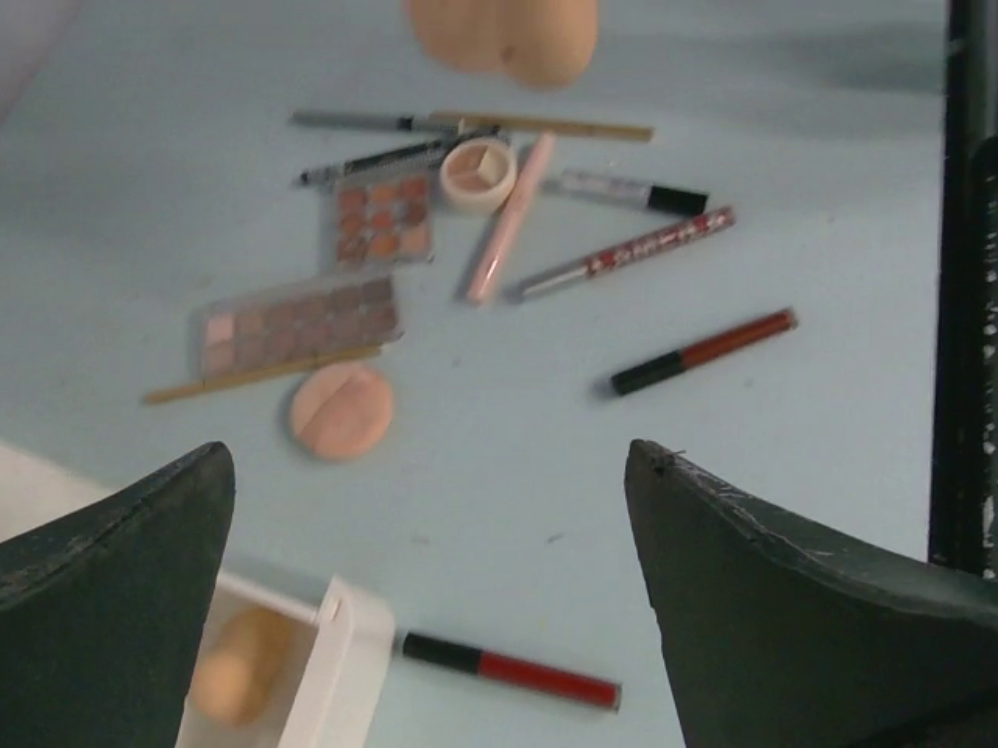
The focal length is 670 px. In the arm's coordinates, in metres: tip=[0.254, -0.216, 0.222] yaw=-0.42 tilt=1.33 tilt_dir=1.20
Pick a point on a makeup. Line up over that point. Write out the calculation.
Makeup: at (649, 245)
Where the gripper would land: (517, 589)
Gap right in the picture: about 0.090 m
Gap up in the picture: about 0.191 m
Picture right, in the arm's axes = (cos(yaw), sin(yaw)) = (cos(-0.42), sin(-0.42)) = (0.913, -0.408)
Picture up, in the arm's axes = (-sin(yaw), cos(yaw)) = (0.408, 0.913)
Move = gap right * picture right + gap up * picture up = 0.090 * (0.913, -0.408) + 0.191 * (0.408, 0.913) = (0.160, 0.138) m
Goal = tip + move = (0.254, -0.216) + (0.160, 0.138) = (0.414, -0.078) m
Length of the move = sqrt(0.160^2 + 0.138^2) = 0.211 m
Lined up before moving (within 0.02 m)? 0.211 >= 0.02, so no
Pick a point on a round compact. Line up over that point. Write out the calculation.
Round compact: at (479, 167)
Where the gripper would land: (517, 589)
Gap right in the picture: about -0.008 m
Gap up in the picture: about 0.264 m
Picture right, in the arm's axes = (cos(yaw), sin(yaw)) = (cos(-0.42), sin(-0.42)) = (0.913, -0.408)
Picture up, in the arm's axes = (-sin(yaw), cos(yaw)) = (0.408, 0.913)
Move = gap right * picture right + gap up * picture up = -0.008 * (0.913, -0.408) + 0.264 * (0.408, 0.913) = (0.100, 0.244) m
Goal = tip + move = (0.254, -0.216) + (0.100, 0.244) = (0.354, 0.028) m
Length of the move = sqrt(0.100^2 + 0.244^2) = 0.264 m
Lined up before moving (within 0.02 m)? 0.264 >= 0.02, so no
